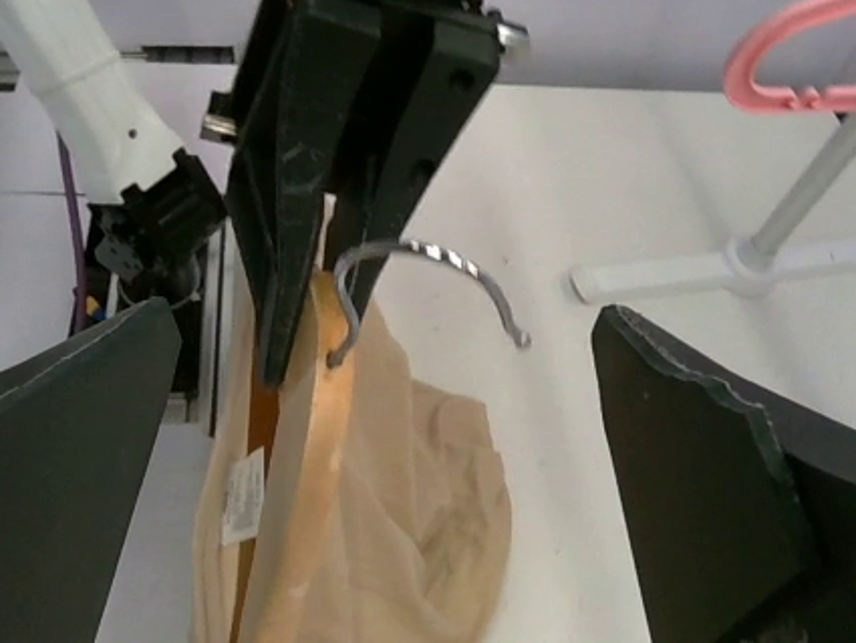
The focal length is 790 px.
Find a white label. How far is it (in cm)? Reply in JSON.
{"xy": [244, 492], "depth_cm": 28.0}
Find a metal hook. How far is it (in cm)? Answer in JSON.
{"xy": [369, 250], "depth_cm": 24.4}
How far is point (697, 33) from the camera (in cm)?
91.6
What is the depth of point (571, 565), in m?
0.569
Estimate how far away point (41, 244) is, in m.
0.688
